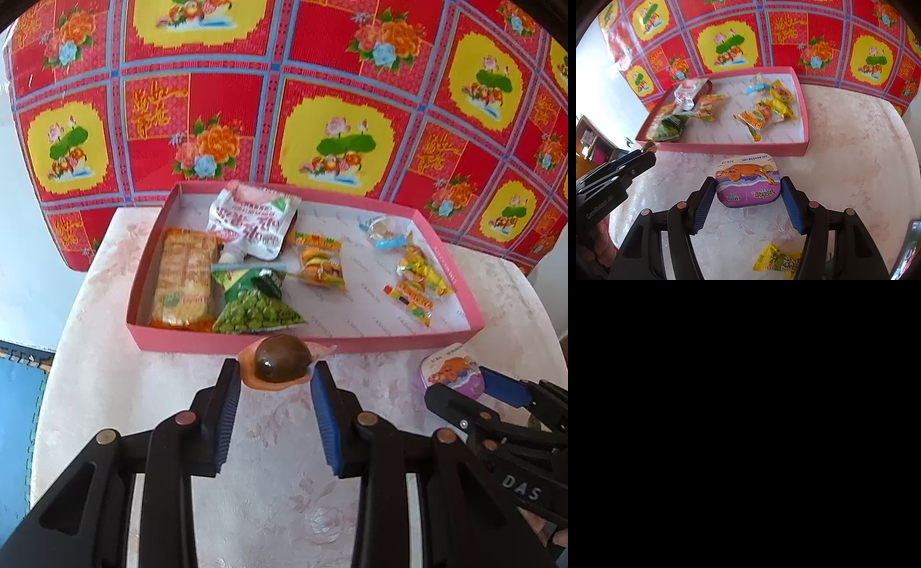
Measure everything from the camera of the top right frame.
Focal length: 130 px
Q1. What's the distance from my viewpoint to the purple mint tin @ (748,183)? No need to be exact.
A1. It's about 11 cm away.

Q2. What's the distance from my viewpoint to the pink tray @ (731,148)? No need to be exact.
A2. It's about 14 cm away.

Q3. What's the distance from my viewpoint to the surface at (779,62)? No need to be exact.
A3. It's about 21 cm away.

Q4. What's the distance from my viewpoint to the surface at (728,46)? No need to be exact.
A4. It's about 19 cm away.

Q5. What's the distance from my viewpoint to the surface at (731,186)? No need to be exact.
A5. It's about 11 cm away.

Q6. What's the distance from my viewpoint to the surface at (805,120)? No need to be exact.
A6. It's about 14 cm away.

